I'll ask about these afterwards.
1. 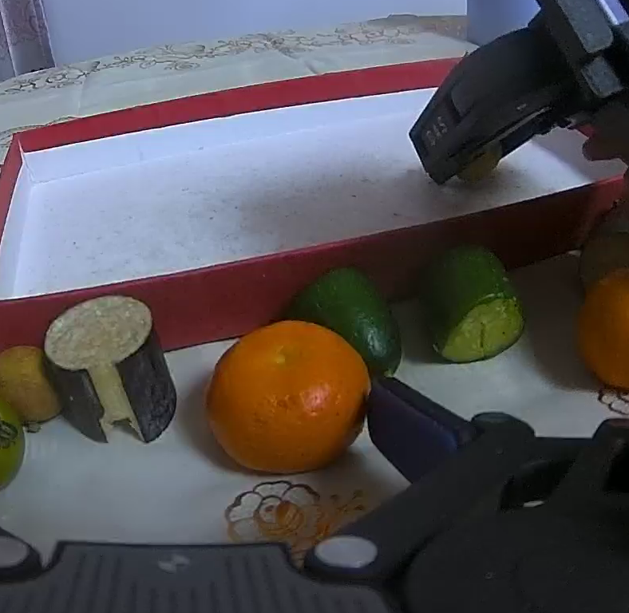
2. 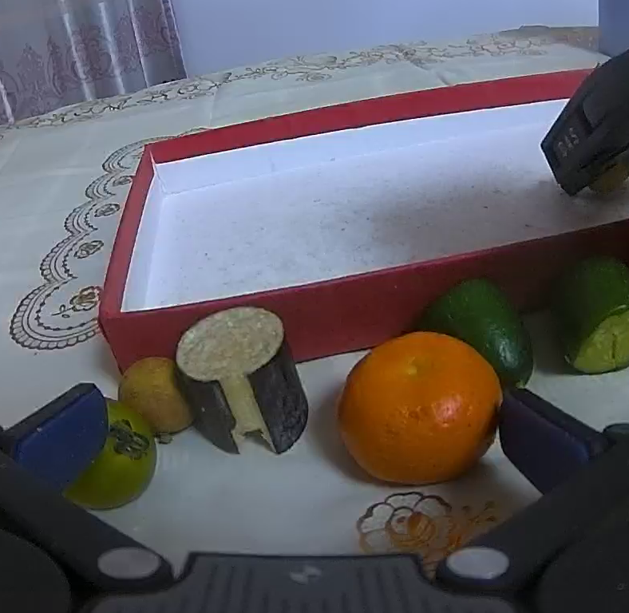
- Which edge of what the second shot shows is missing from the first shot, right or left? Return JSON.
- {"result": "left"}
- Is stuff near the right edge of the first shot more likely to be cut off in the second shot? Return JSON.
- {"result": "yes"}
